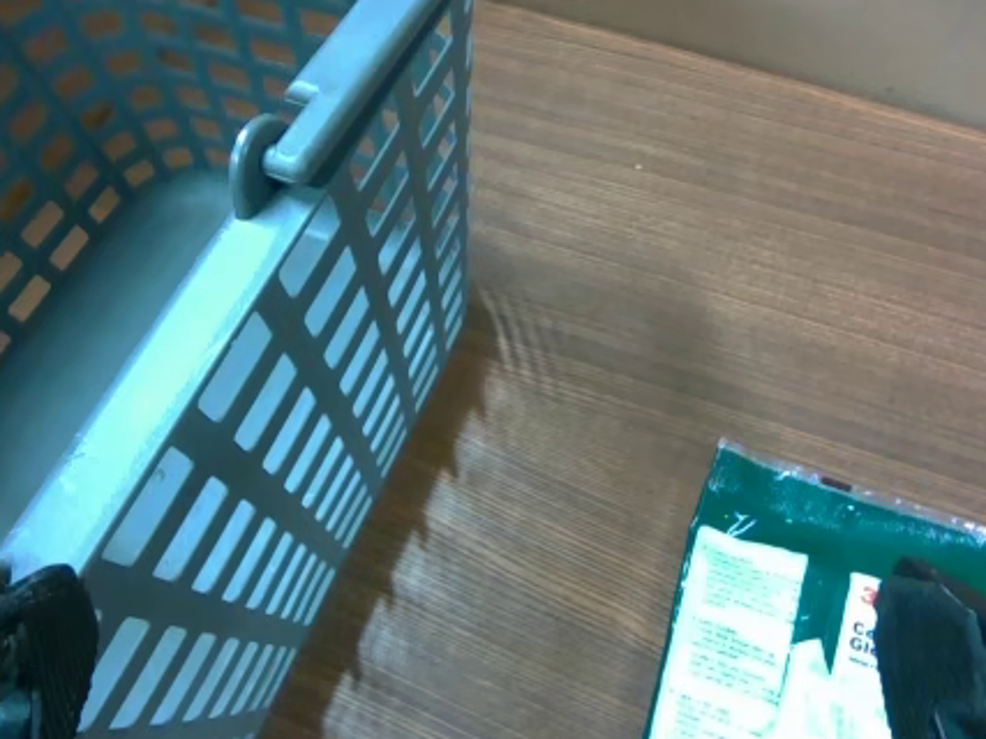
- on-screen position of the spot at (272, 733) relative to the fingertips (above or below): below
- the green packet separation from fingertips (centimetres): 30.9
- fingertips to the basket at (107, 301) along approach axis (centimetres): 33.2
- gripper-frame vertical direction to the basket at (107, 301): down
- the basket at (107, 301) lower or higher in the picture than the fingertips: higher
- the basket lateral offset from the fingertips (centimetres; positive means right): -22.4
